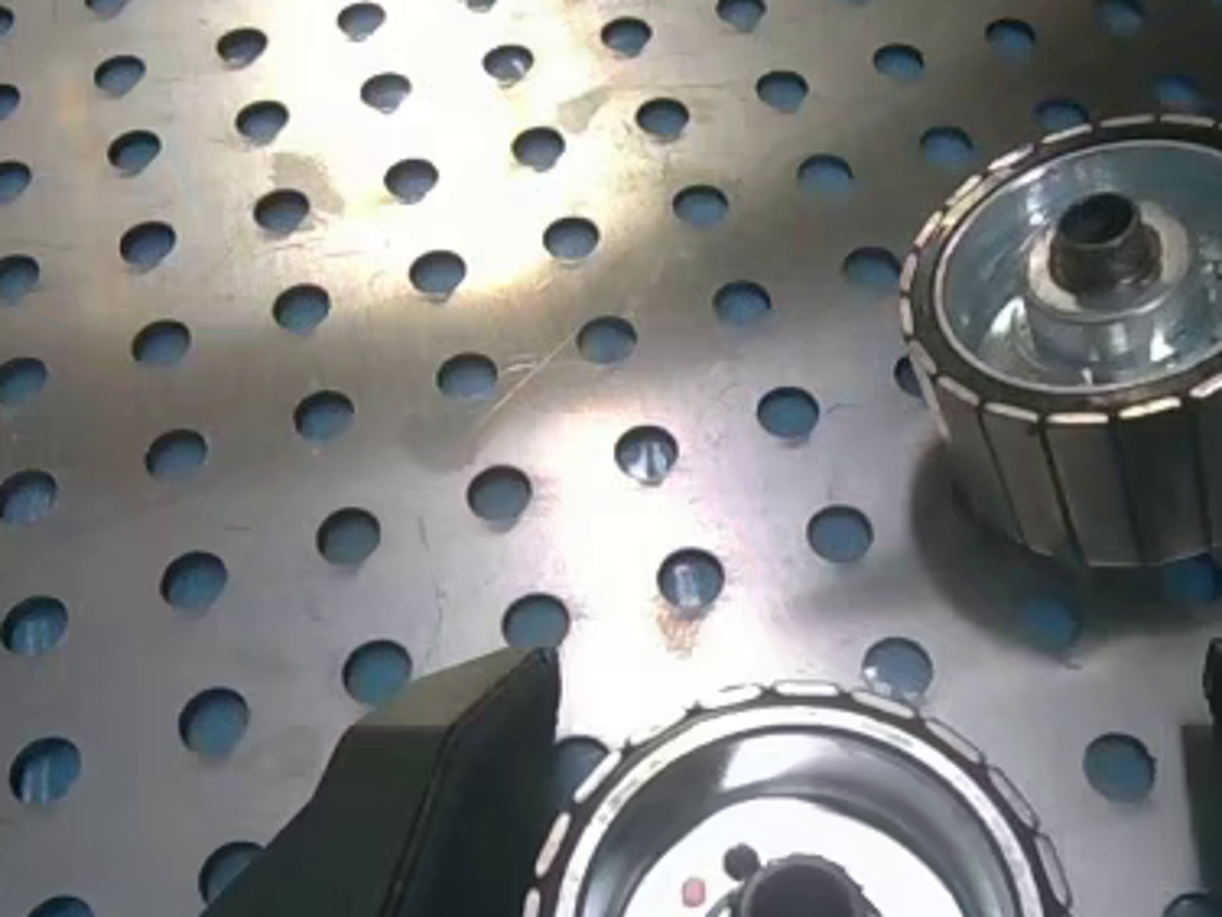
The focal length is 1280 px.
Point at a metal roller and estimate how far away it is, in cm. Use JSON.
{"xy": [1116, 294], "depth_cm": 10.7}
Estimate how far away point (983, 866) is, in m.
0.089
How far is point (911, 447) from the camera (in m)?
0.130
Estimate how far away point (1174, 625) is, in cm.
11.9
